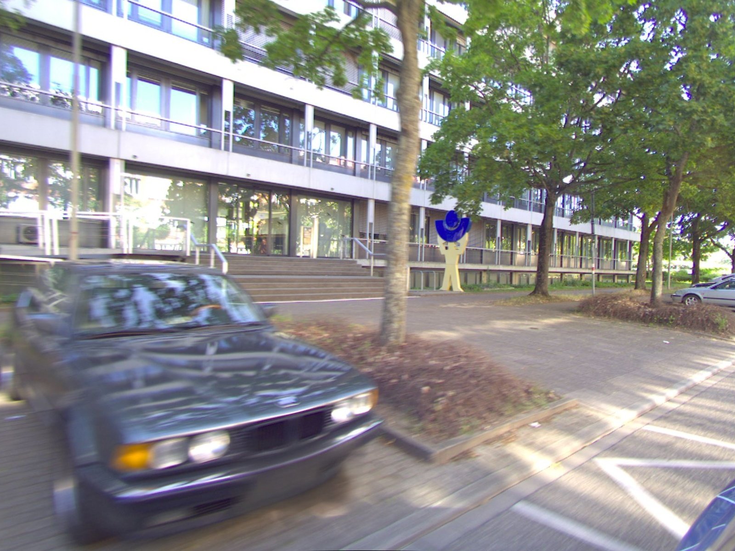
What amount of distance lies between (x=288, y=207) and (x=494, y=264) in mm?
14652

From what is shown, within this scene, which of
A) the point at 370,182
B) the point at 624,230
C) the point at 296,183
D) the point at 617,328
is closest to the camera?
the point at 617,328

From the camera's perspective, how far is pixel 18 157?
46.7ft

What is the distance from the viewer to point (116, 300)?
5.00 m

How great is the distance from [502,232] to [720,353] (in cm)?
2583

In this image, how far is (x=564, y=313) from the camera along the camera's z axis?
13.0 meters

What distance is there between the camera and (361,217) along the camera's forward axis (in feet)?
76.5

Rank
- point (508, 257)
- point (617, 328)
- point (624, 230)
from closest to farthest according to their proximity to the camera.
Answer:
point (617, 328), point (508, 257), point (624, 230)

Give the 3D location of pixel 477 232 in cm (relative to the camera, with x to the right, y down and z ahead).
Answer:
(721, -273, 2992)

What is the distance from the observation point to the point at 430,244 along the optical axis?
2711cm

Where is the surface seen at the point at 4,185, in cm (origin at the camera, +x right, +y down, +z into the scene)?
(-1121, -268, 1402)

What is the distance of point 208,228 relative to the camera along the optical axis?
18.2 metres

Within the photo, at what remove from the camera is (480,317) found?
11.6 metres

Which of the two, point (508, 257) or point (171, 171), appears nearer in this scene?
point (171, 171)

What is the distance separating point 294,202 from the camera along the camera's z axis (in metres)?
20.7

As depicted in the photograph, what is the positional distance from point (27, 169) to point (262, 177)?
25.2 ft

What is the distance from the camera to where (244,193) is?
21996 mm

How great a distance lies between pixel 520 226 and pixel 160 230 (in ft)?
82.1

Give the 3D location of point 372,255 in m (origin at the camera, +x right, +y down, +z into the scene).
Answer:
(0.25, -0.94, 22.50)

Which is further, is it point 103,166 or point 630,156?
point 103,166

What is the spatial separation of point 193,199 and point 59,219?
15.2 feet

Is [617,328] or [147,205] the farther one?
[147,205]

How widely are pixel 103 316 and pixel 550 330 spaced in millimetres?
8538
